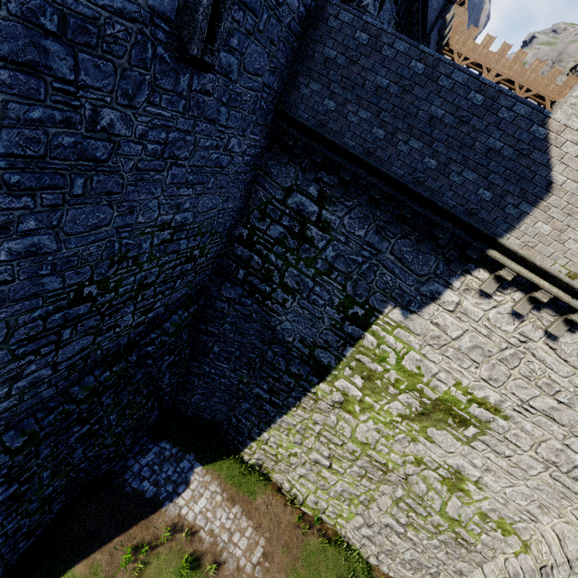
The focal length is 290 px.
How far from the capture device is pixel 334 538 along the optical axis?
40.9 feet

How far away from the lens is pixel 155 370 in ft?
34.3

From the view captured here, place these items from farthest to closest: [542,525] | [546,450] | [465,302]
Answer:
[542,525]
[546,450]
[465,302]

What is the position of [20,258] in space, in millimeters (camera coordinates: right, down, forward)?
(-4263, -480, 4586)

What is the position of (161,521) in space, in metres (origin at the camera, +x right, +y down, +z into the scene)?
(-4.58, 8.34, 10.37)

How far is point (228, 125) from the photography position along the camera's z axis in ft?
22.7

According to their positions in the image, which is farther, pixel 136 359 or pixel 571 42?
pixel 571 42

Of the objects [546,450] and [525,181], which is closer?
[525,181]

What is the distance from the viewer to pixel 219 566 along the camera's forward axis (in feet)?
33.4

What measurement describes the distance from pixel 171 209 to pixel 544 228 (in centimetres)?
886

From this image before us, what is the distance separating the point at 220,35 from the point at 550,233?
8.12 metres

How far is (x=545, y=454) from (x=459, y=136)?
9.99m

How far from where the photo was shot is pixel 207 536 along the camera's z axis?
10617 millimetres

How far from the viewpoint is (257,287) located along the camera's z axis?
441 inches

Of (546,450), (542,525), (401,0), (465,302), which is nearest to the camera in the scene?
(465,302)

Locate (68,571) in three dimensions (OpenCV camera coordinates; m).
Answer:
(-6.64, 8.48, 8.69)

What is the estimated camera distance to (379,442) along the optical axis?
1140 centimetres

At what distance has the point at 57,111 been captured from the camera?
12.6 feet

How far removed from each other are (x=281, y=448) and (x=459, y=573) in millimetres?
8569

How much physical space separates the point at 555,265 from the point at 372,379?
20.7 ft

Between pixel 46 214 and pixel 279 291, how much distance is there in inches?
288

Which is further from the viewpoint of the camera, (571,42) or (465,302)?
(571,42)

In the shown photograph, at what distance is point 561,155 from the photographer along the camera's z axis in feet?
20.5
